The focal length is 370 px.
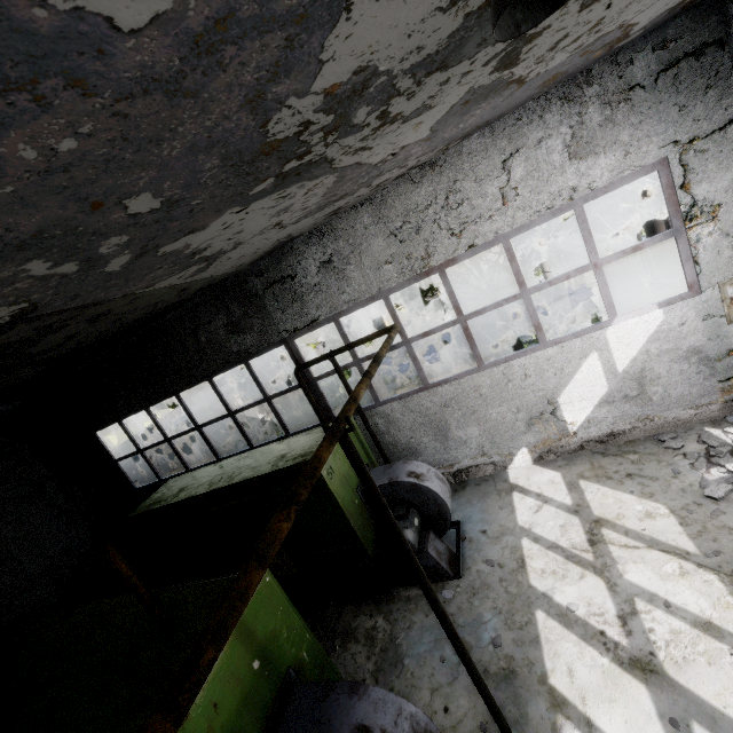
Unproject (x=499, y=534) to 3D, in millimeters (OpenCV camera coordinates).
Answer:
(2621, 3296, 7199)

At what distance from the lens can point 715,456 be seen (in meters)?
6.54

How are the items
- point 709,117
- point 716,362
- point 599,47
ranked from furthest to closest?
point 716,362
point 709,117
point 599,47

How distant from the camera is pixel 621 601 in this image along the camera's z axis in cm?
518

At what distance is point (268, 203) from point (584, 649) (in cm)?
710

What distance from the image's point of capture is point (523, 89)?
17.3 feet

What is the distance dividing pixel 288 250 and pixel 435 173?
3430mm

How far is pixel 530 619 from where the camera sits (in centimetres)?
553

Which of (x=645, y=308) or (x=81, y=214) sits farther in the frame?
(x=645, y=308)

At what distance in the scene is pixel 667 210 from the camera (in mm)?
6379

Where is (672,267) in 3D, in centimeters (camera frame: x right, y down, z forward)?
(677, -219, 810)

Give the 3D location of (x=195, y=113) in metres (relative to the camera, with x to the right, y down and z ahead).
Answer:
(-1.00, -1.48, 2.15)

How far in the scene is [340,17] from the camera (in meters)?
1.97

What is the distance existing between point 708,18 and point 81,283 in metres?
9.24

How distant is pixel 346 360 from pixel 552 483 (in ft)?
71.2

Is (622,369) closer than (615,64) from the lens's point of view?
No

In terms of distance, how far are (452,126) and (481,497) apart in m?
7.27

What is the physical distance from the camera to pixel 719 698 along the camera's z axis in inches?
155

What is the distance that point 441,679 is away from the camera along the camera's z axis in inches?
210

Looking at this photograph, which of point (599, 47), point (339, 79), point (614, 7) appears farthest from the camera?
point (599, 47)

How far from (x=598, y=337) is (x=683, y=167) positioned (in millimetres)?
3028

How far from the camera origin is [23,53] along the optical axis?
52.5 inches

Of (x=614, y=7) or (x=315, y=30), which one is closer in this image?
(x=315, y=30)
